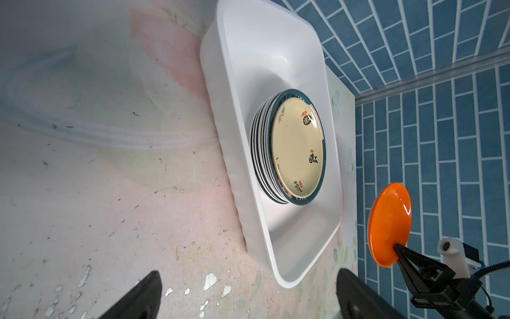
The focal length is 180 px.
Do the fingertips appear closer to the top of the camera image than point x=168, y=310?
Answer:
Yes.
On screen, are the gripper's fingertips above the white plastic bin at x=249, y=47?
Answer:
No.
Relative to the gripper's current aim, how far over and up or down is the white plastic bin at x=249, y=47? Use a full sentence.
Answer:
To point right at the white plastic bin at x=249, y=47, I need to shift 0.01 meters to the right and 0.13 meters up.
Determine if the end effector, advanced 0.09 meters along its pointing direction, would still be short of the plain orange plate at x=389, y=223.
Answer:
yes
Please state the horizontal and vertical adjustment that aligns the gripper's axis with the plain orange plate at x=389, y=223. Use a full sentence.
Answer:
The alignment correction needed for the plain orange plate at x=389, y=223 in the gripper's frame is 0.28 meters to the right and 0.15 meters down.
